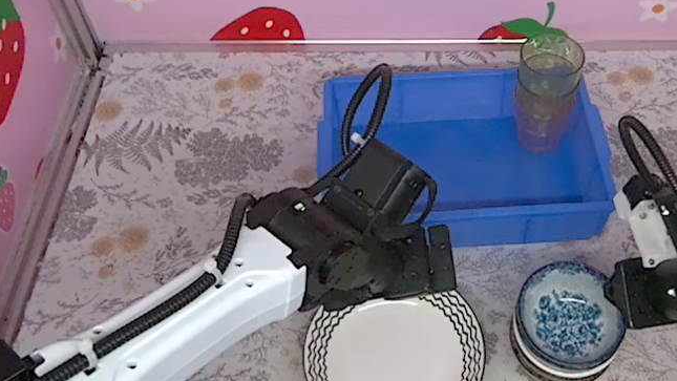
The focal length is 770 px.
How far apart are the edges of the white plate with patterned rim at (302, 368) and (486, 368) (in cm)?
20.8
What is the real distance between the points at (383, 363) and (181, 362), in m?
0.421
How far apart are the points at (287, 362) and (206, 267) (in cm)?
43.1
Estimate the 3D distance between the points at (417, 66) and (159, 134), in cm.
40.6
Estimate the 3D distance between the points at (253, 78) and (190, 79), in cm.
9.8
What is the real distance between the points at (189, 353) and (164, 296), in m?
0.041
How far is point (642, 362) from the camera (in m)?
0.911
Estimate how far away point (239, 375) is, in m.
0.903
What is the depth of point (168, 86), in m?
1.195
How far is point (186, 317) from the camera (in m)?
0.494
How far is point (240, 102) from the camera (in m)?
1.174
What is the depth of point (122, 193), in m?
1.069
